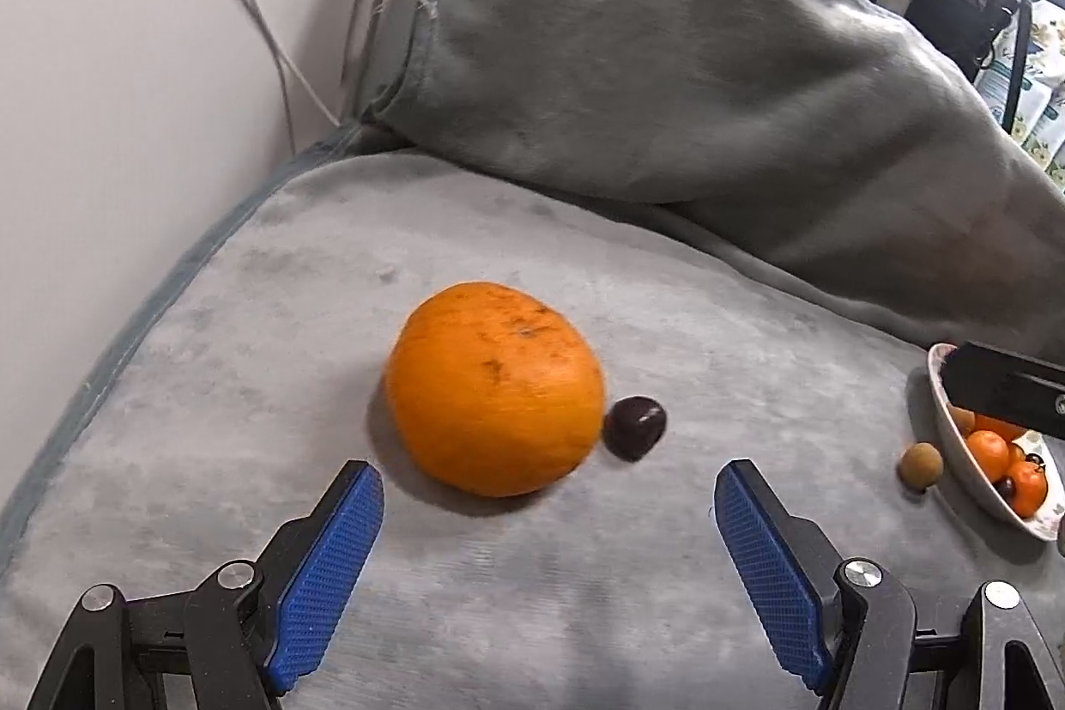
The horizontal direction the big orange near (494, 390) must move in the image to reach the plate near (980, 487) is right.
depth from camera, the plate near (980, 487) vs the big orange near (494, 390): farther
Taking the plate near (980, 487) as reference, the small dark fruit near (633, 427) appears on the left side in the photo.
The position of the small brown fruit near (922, 466), relative to the small dark fruit near (633, 427) in the camera's left/right, up/down and forward/back directions, is 17.4 cm right, 3.9 cm down and 3.3 cm forward.
